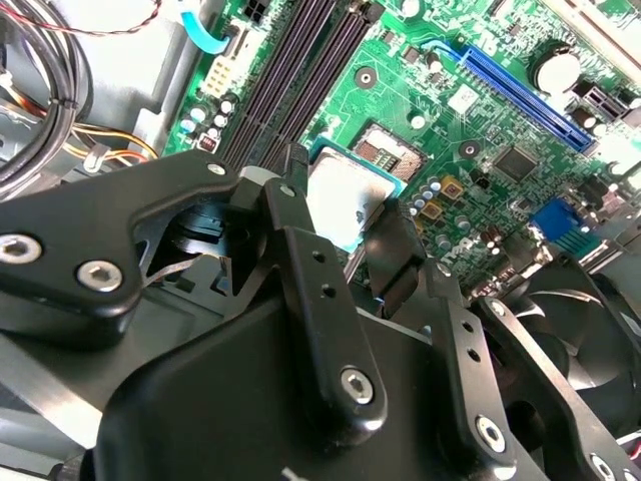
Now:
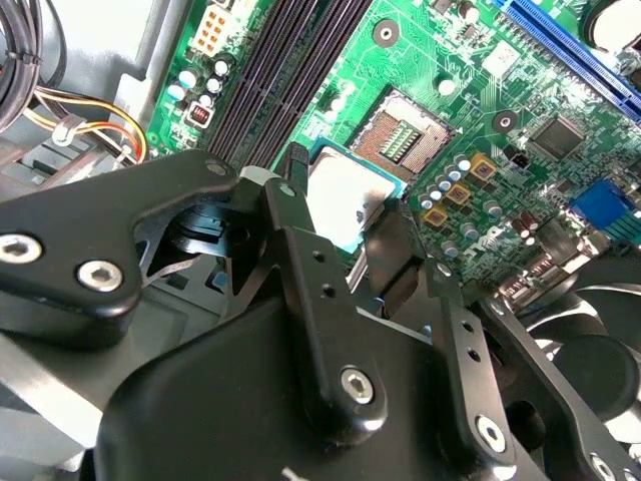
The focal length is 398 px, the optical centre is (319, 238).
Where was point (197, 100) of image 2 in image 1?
[206, 132]
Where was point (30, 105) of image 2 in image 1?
[67, 139]
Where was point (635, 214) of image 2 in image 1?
[582, 229]
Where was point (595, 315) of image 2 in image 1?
[544, 316]
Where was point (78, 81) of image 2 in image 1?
[103, 115]
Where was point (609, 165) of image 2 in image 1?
[561, 186]
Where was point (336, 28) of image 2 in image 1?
[324, 73]
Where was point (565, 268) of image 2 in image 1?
[523, 274]
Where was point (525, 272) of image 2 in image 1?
[494, 277]
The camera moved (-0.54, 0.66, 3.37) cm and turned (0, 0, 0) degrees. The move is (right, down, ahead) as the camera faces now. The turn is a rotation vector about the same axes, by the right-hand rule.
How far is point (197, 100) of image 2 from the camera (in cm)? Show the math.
In image 1: (206, 132)
Lens distortion: small
With the camera's turn undone = (206, 132) rotated by (0, 0, 0) degrees = (206, 132)
Disparity in y = 132 − 100 = 32 px
Pixels from centre = 132 − 238 = -106 px
Depth = (focal length × move down − pixels from centre × move ahead) / disparity = (398 × 0.66 − (-106) × 3.37) / 32 = (262.68 − (-357.22)) / 32 = 619.9 / 32 = 19.4 cm
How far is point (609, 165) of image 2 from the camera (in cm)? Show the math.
In image 1: (561, 186)
Lens distortion: small
With the camera's turn undone = (561, 186) rotated by (0, 0, 0) degrees = (561, 186)
Disparity in x = 561 − 609 = -48 px
Pixels from centre = 561 − 319 = 242 px
Depth = (focal length × move right − pixels from centre × move ahead) / disparity = (398 × (-0.54) − 242 × 3.37) / (-48) = (-214.92 − 815.54) / (-48) = -1030.46 / (-48) = 21.5 cm
